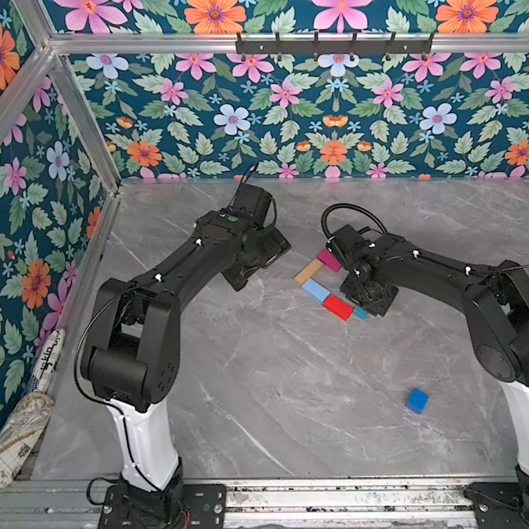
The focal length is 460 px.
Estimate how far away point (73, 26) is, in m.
0.931
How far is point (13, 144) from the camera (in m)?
0.884
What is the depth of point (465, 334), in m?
0.588
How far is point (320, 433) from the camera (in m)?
0.838
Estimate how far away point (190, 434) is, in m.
0.835
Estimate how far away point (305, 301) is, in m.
1.002
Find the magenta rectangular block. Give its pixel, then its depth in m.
(325, 256), 1.062 m
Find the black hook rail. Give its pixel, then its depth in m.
(354, 46), 0.939 m
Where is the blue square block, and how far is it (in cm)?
(417, 402), 85.9 cm
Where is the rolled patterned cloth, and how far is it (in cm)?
(9, 455), 77.9 cm
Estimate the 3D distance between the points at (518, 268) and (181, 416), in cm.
64.5
